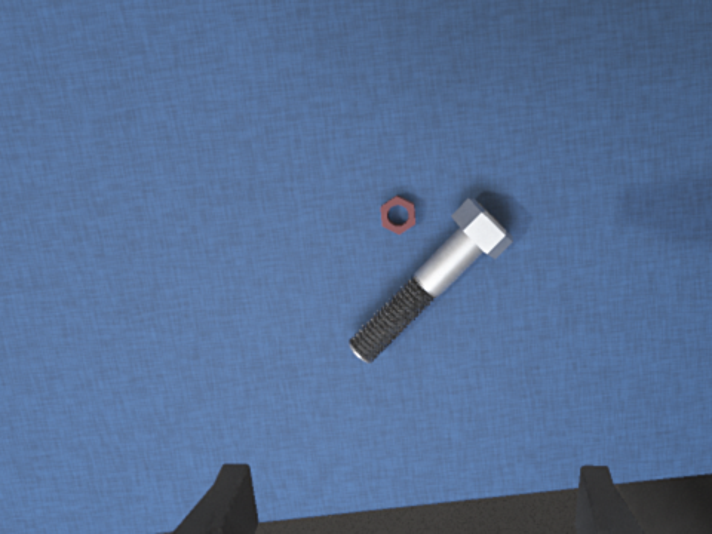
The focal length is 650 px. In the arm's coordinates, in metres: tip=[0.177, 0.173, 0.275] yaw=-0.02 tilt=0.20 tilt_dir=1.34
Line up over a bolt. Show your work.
Bolt: pixel (432, 278)
Going straight down, the gripper lands at: (423, 281)
Offset right in the image ≈ 0.005 m
Offset up in the image ≈ 0.002 m
Image right, in the arm's axes = (cos(yaw), sin(yaw)) = (cos(-0.02), sin(-0.02)) = (1.000, -0.020)
Image up, in the arm's axes = (-sin(yaw), cos(yaw)) = (0.020, 1.000)
Move = offset right × image right + offset up × image up = 0.005 × (1.000, -0.020) + 0.002 × (0.020, 1.000) = (0.005, 0.002) m
Goal = tip + move = (0.177, 0.173) + (0.005, 0.002) = (0.182, 0.175) m
Distance to move = √(0.005² + 0.002²) = 0.005 m
Already lined up (within 0.02 m)? 0.005 < 0.02, so yes
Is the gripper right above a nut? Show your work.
Nut: pixel (390, 223)
Going straight down, the gripper lands at: (423, 281)
Offset right in the image ≈ -0.019 m
Offset up in the image ≈ 0.032 m
Image right, in the arm's axes = (cos(yaw), sin(yaw)) = (cos(-0.02), sin(-0.02)) = (1.000, -0.020)
Image up, in the arm's axes = (-sin(yaw), cos(yaw)) = (0.020, 1.000)
Move = offset right × image right + offset up × image up = -0.019 × (1.000, -0.020) + 0.032 × (0.020, 1.000) = (-0.018, 0.032) m
Goal = tip + move = (0.177, 0.173) + (-0.018, 0.032) = (0.159, 0.205) m
Distance to move = √((-0.018)² + 0.032²) = 0.037 m
Lined up (within 0.02 m)? 0.037 ≥ 0.02, so no
